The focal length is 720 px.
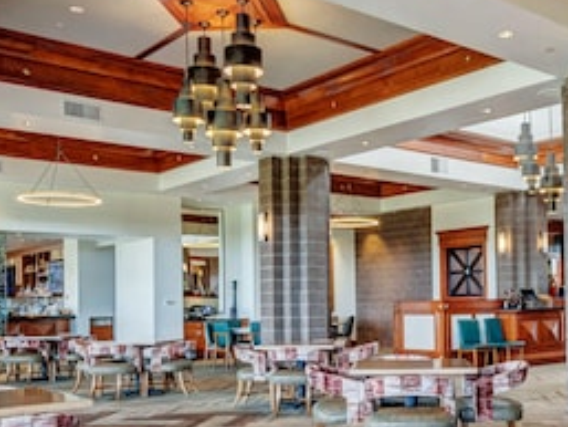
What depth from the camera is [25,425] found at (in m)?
3.15

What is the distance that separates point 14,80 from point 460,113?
182 inches

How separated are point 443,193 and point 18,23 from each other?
9276mm

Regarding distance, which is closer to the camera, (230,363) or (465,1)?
(465,1)

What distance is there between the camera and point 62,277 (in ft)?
53.6

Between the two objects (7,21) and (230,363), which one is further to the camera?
(230,363)

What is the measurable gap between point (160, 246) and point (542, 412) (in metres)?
8.96

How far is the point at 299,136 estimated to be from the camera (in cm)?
963

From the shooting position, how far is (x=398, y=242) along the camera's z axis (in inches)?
636

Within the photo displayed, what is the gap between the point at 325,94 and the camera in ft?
29.7

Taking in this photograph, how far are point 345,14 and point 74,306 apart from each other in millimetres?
10540

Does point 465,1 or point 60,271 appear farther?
point 60,271

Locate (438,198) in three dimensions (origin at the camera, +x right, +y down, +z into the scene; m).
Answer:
(3.27, -0.32, 14.98)

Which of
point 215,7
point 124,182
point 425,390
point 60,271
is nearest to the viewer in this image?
point 425,390

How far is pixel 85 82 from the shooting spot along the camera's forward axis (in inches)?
335

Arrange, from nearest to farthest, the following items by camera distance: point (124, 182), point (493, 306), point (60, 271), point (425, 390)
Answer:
point (425, 390), point (493, 306), point (124, 182), point (60, 271)

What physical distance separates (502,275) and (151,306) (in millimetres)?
6631

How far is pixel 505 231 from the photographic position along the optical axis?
13470mm

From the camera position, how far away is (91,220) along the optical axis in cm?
1336

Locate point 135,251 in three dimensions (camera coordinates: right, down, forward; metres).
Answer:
(-2.74, 0.78, 14.61)

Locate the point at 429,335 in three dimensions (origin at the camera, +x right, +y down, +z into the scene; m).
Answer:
(2.49, 2.08, 12.00)

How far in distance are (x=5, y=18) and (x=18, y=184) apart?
19.4 feet

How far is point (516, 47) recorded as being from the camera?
5.99 metres
